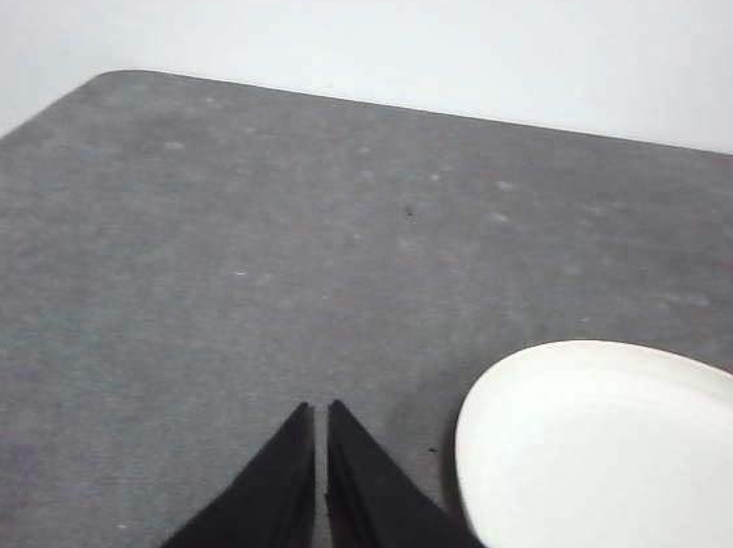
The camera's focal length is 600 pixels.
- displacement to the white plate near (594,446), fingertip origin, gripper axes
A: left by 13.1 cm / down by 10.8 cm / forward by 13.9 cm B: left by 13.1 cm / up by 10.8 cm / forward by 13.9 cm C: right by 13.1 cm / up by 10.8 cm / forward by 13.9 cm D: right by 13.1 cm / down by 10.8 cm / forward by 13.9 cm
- D
